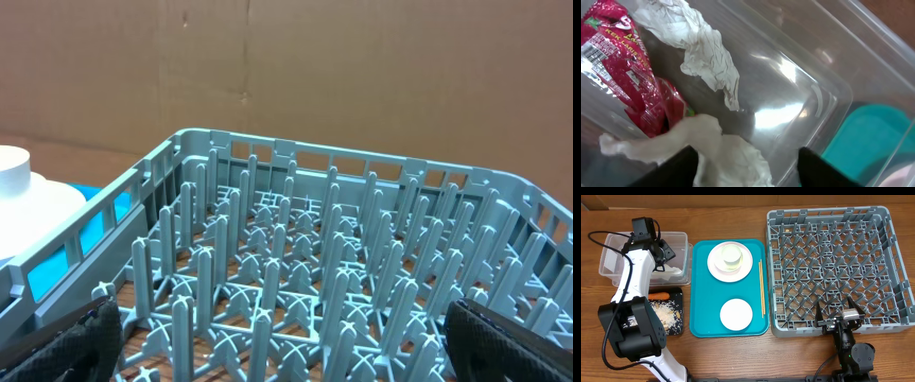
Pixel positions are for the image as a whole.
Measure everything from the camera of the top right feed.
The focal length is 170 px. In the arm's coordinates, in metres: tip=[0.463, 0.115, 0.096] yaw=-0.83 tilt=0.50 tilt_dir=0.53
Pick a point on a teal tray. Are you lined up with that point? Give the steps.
Teal tray: pixel (873, 135)
Spot straight below the gripper: (737, 127)
Error right in the picture ≈ 0.166 m
Error up in the picture ≈ -0.012 m
Picture right, in the arm's axes = (cos(yaw), sin(yaw)) = (cos(-0.83), sin(-0.83)) = (0.675, -0.738)
Picture up, in the arm's axes = (-sin(yaw), cos(yaw)) = (0.738, 0.675)
Move = error right × picture right + error up × picture up = 0.166 × (0.675, -0.738) + (-0.012) × (0.738, 0.675) = (0.103, -0.131) m
New position = tip + move = (0.463, 0.115) + (0.103, -0.131) = (0.566, -0.016) m
Length of the move = √(0.103² + (-0.131)²) = 0.167 m
Lined up (within 0.02 m)? 0.167 ≥ 0.02, so no
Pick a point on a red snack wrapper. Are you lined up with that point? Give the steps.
Red snack wrapper: pixel (628, 67)
Spot straight below the gripper: (737, 127)
Error right in the picture ≈ -0.100 m
Error up in the picture ≈ 0.058 m
Picture right, in the arm's axes = (cos(yaw), sin(yaw)) = (cos(-0.83), sin(-0.83)) = (0.675, -0.738)
Picture up, in the arm's axes = (-sin(yaw), cos(yaw)) = (0.738, 0.675)
Move = error right × picture right + error up × picture up = -0.100 × (0.675, -0.738) + 0.058 × (0.738, 0.675) = (-0.025, 0.113) m
New position = tip + move = (0.463, 0.115) + (-0.025, 0.113) = (0.438, 0.228) m
Length of the move = √((-0.025)² + 0.113²) = 0.116 m
Lined up (within 0.02 m)? 0.116 ≥ 0.02, so no
